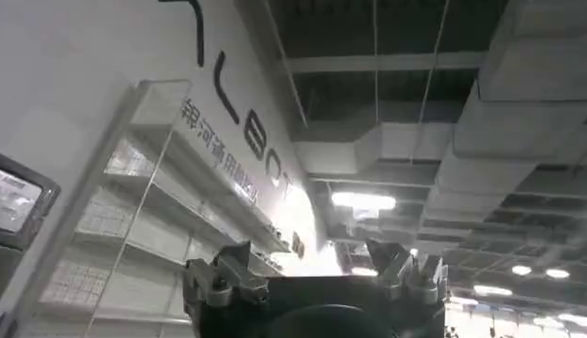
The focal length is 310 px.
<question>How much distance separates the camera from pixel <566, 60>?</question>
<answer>roughly 2.683 meters</answer>
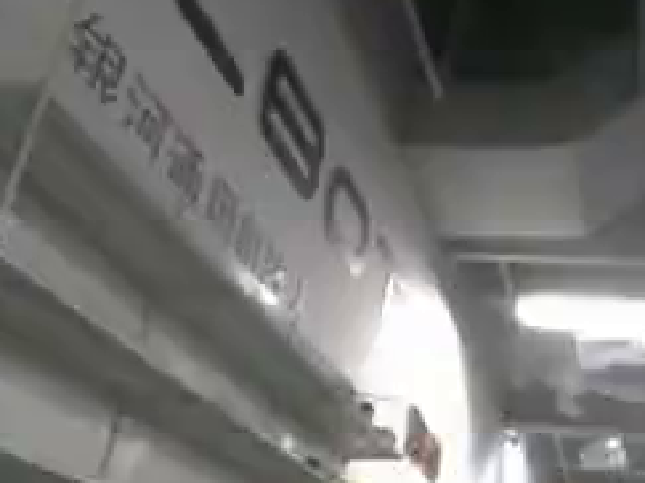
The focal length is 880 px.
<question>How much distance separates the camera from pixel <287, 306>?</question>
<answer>roughly 3.700 meters</answer>
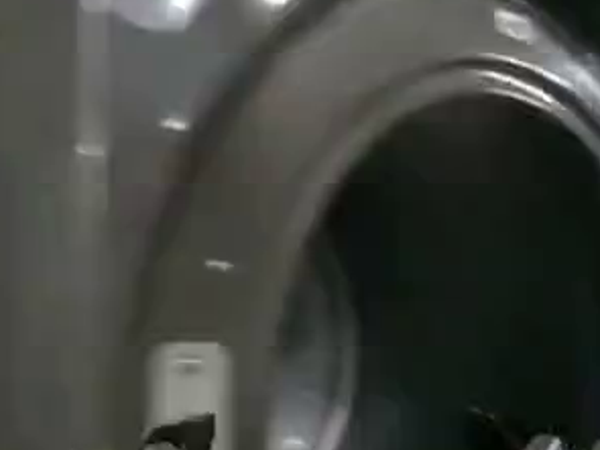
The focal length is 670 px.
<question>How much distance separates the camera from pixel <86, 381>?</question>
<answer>roughly 0.274 meters</answer>
